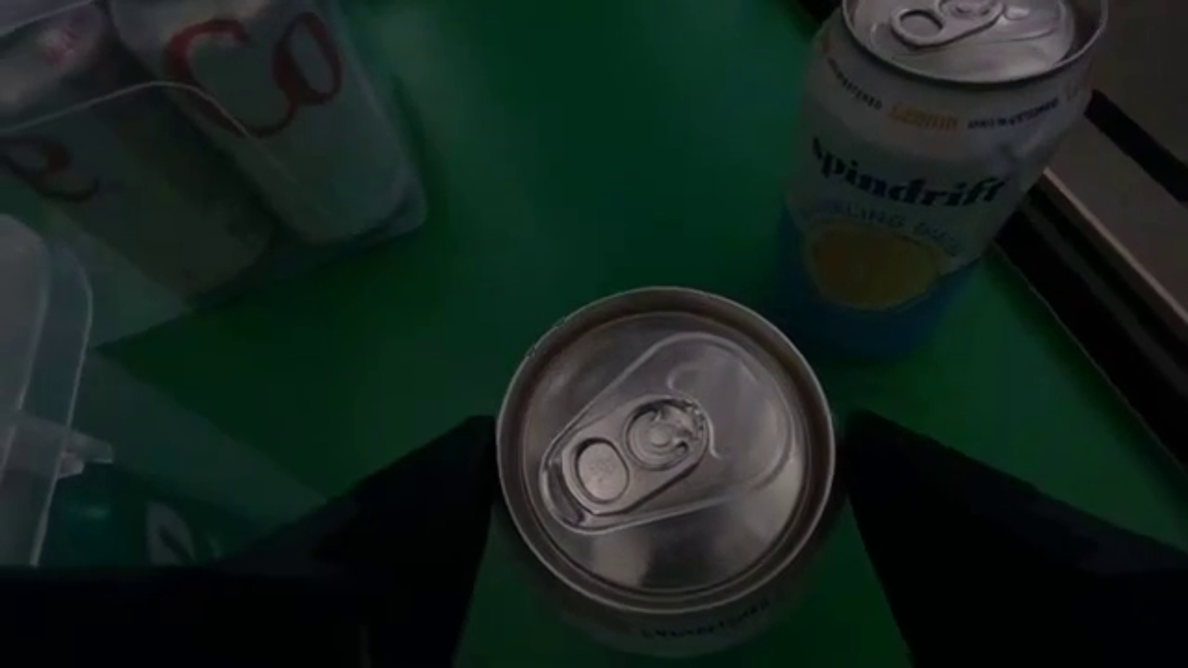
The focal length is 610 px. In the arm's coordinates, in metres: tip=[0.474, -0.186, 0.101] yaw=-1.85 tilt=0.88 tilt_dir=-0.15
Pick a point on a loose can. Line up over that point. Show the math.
Loose can: pixel (663, 455)
Spot straight below the gripper: (657, 439)
Error right in the picture ~ 0.001 m
Error up in the picture ~ -0.003 m
Picture right, in the arm's axes = (cos(yaw), sin(yaw)) = (cos(-1.85), sin(-1.85)) = (-0.276, -0.961)
Picture up, in the arm's axes = (-sin(yaw), cos(yaw)) = (0.961, -0.276)
Move = error right * picture right + error up * picture up = 0.001 * (-0.276, -0.961) + (-0.003) * (0.961, -0.276) = (-0.003, 0.000) m
Goal = tip + move = (0.474, -0.186) + (-0.003, 0.000) = (0.471, -0.186) m
Distance to move = sqrt((-0.003)**2 + 0.000**2) = 0.003 m
Lined up before the move (within 0.02 m)? 0.003 < 0.02, so yes
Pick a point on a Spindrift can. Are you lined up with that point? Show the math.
Spindrift can: pixel (929, 156)
Spot straight below the gripper: (657, 439)
Error right in the picture ~ 0.066 m
Error up in the picture ~ 0.069 m
Picture right, in the arm's axes = (cos(yaw), sin(yaw)) = (cos(-1.85), sin(-1.85)) = (-0.276, -0.961)
Picture up, in the arm's axes = (-sin(yaw), cos(yaw)) = (0.961, -0.276)
Move = error right * picture right + error up * picture up = 0.066 * (-0.276, -0.961) + 0.069 * (0.961, -0.276) = (0.048, -0.082) m
Goal = tip + move = (0.474, -0.186) + (0.048, -0.082) = (0.522, -0.268) m
Distance to move = sqrt(0.048**2 + (-0.082)**2) = 0.095 m
Lined up (within 0.02 m)? 0.095 >= 0.02, so no
